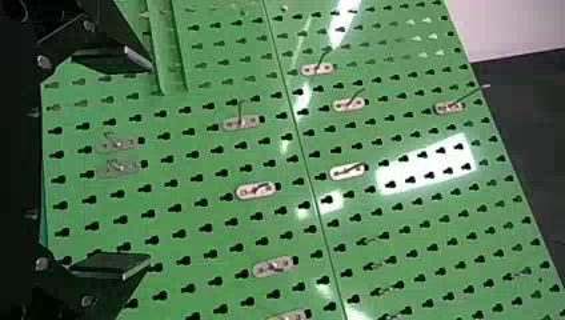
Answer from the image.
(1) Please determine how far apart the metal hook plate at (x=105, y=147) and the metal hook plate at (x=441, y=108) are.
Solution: 0.712 m
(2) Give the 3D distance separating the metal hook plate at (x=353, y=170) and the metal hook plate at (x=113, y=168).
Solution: 0.459 m
